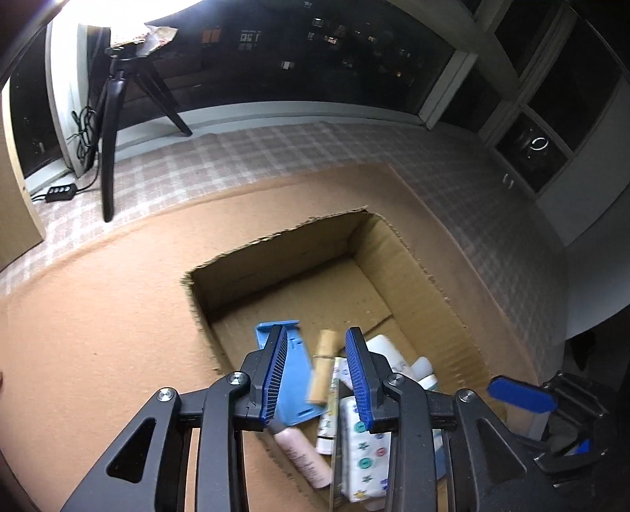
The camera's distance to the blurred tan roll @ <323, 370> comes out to 0.171 meters.
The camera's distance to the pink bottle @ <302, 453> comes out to 0.131 meters.
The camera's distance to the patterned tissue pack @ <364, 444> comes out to 0.114 meters.
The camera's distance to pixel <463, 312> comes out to 0.271 meters.
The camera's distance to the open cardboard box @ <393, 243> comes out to 0.207 meters.
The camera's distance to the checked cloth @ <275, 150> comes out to 0.334 meters.
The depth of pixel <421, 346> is 0.213 meters.
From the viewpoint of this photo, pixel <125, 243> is 0.190 meters away.
